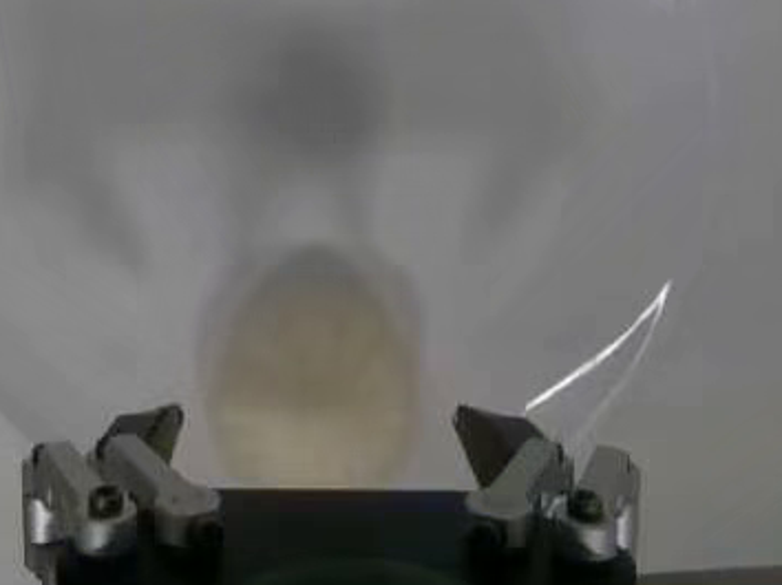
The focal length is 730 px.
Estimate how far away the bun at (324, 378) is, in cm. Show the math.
Real size ≈ 8.6 cm
Endpoints: (215, 365), (416, 389)
Size in the image = √((416 − 215)² + (389 − 365)²) = 202 px
Distance from the camera = focal length × real size / size in the image = 730 × 8.6 / 202 = 31.1 cm
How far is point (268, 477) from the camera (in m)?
0.305
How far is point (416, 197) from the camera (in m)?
0.305
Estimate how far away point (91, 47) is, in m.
0.277
